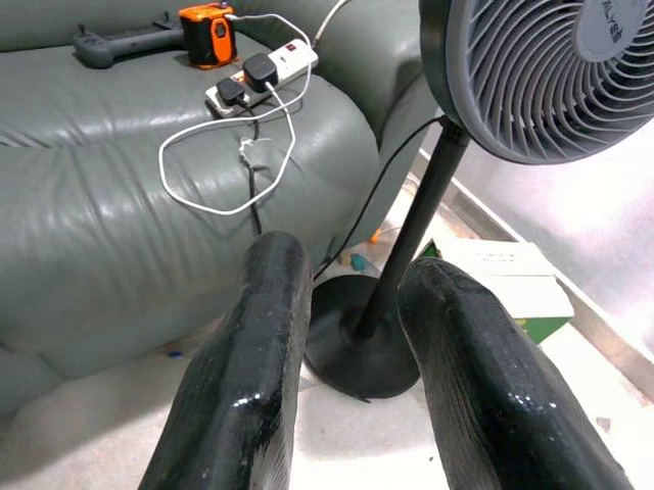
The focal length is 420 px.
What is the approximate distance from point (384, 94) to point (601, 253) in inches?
25.62

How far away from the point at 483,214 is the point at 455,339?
1.13 meters

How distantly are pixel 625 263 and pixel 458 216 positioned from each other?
0.42 m

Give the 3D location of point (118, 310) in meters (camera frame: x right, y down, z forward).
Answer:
(-0.257, 0.080, 0.501)

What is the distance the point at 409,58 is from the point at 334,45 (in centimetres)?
13.4

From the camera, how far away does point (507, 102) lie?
34.7 centimetres

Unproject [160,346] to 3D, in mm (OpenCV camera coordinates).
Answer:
(-329, 198, 803)

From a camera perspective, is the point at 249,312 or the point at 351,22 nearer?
the point at 249,312

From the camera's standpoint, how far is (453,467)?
7.1 centimetres

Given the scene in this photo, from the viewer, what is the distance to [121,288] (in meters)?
0.48

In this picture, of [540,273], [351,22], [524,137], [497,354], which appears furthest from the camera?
[540,273]

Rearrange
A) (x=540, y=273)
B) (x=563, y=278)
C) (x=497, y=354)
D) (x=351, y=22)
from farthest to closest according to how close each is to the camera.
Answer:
(x=563, y=278), (x=540, y=273), (x=351, y=22), (x=497, y=354)

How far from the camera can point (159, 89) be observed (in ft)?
2.11

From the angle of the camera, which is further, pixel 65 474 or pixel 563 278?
pixel 563 278

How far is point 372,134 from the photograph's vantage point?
63.6 cm

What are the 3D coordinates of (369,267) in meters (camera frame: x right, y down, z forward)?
(0.094, 0.056, 1.008)

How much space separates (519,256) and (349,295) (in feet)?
1.23

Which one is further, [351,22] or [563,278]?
[563,278]

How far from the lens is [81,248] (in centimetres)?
44.2

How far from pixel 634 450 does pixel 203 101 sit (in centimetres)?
105.3

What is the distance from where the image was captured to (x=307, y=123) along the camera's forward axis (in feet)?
1.96

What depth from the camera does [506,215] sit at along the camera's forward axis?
3.545 feet

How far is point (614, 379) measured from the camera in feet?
3.10
